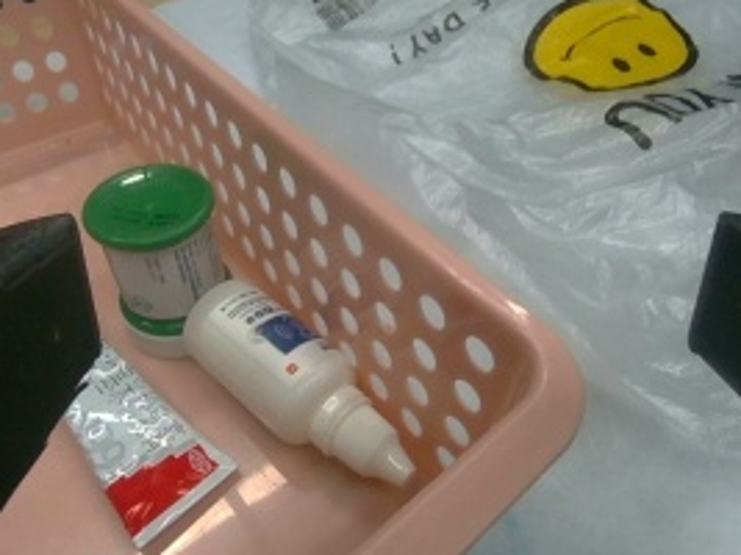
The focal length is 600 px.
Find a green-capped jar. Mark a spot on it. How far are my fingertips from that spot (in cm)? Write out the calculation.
Where the fingertips would meet: pixel (390, 246), depth ≈ 10.8 cm
Green-capped jar: pixel (154, 253), depth ≈ 17.7 cm
Forward = object depth - fingertip depth = 17.7 - 10.8 = 6.9 cm
Right of the fingertips ≈ -6.7 cm
Down from the fingertips ≈ -0.1 cm
Straight-line distance = sqrt(forward^2 + right^2 + down^2) = sqrt(6.9^2 + (-6.7)^2 + (-0.1)^2) = 9.6 cm
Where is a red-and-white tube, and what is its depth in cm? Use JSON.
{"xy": [142, 442], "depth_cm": 17.9}
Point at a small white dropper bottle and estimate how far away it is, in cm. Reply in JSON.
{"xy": [290, 370], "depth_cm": 17.1}
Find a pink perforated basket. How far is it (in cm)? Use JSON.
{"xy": [428, 342], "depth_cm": 14.5}
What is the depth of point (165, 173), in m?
0.19
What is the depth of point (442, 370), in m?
0.15
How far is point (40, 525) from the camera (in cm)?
17.0
